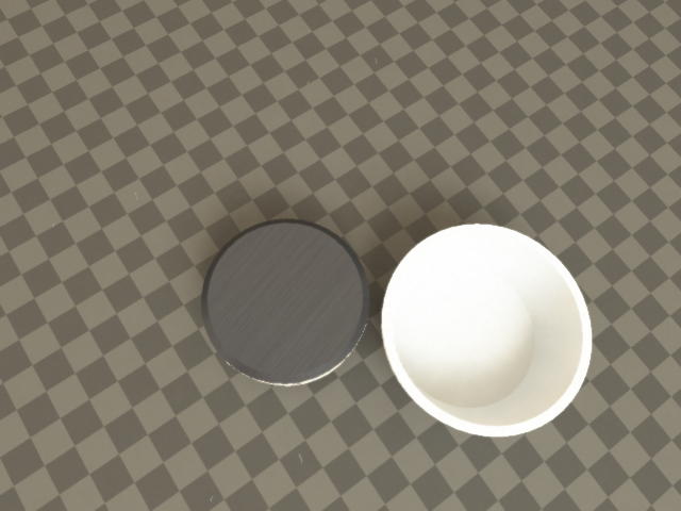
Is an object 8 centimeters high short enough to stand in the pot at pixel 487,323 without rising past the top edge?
nope
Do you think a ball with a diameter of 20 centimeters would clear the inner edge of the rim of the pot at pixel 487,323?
nope
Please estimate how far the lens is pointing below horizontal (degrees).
73
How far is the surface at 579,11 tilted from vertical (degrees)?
90
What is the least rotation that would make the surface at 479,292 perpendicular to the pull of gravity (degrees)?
0
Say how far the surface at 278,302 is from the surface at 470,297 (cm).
11
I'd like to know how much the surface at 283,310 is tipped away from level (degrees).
0
